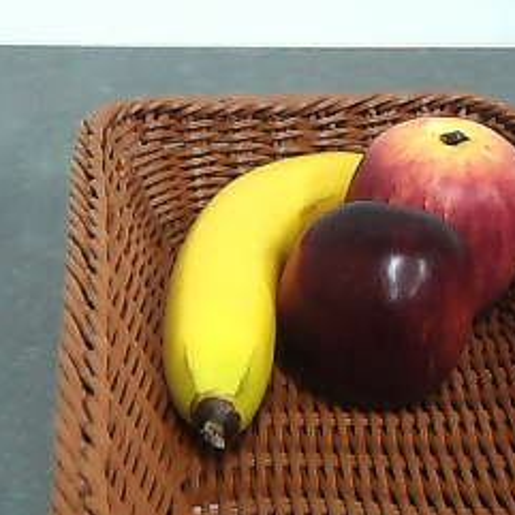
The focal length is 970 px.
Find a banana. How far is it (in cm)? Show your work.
Location: (229, 283)
Opposite edges: (178, 255), (277, 296)
Size in pixels = sqrt((277 - 178)**2 + (296 - 255)**2) = 107 px
Physical size ~ 3.7 cm
Distance = focal length * physical size / size in pixels = 970 * 3.7 / 107 = 33.5 cm
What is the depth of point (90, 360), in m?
0.252
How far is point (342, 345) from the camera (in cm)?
30.5
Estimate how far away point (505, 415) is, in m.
0.322
